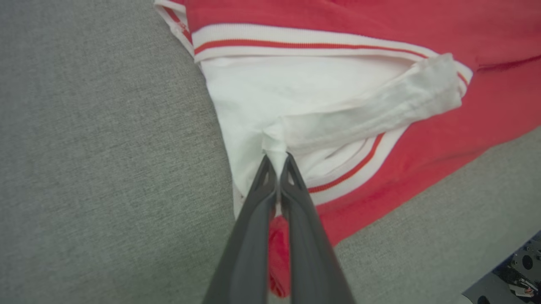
Q1. Report the depth difference of the surface at 399,212 with respect to the surface at 63,189. [cm]
A1. 2.2 centimeters

